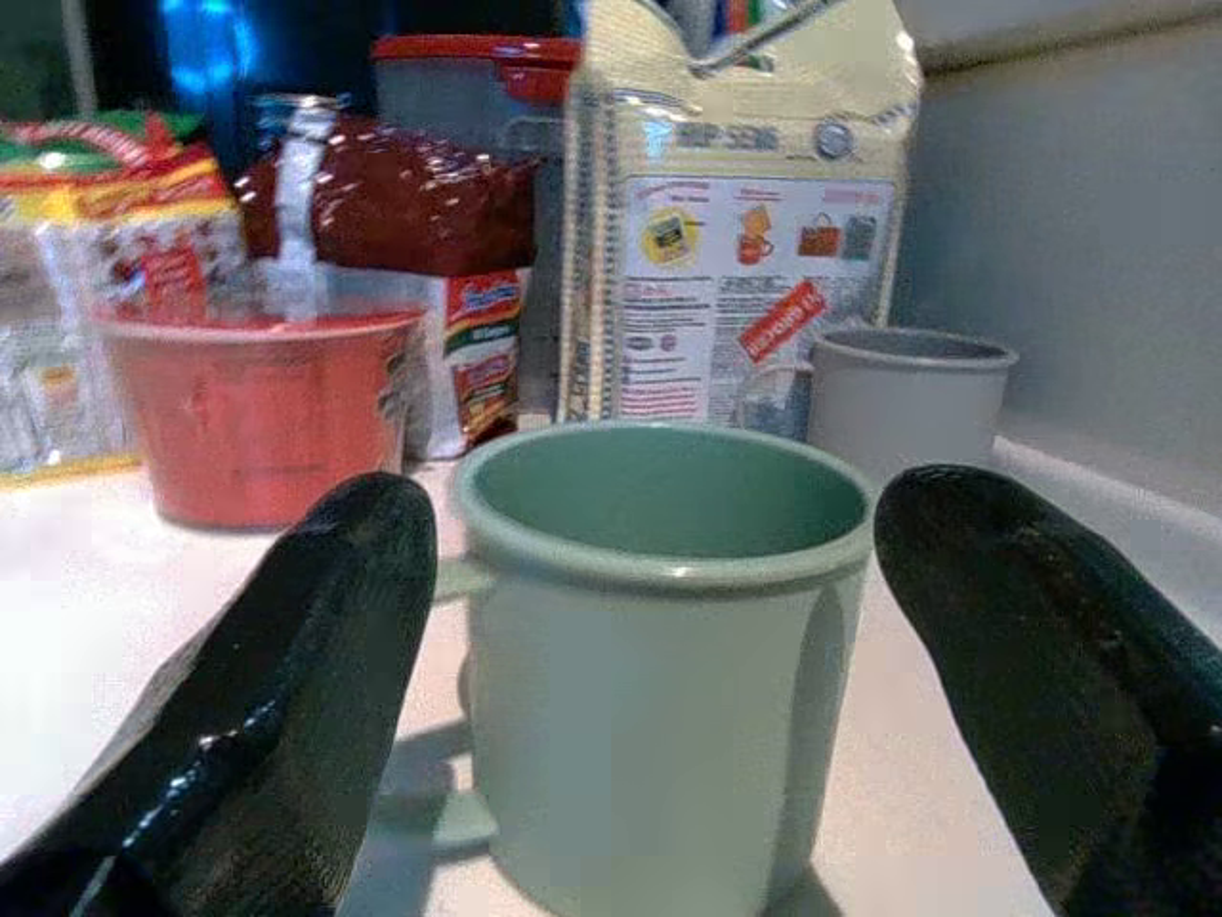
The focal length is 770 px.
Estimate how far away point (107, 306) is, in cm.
35.3
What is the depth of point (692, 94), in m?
0.340
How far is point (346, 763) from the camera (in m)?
0.070
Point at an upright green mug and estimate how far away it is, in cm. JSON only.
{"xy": [657, 650], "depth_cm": 12.8}
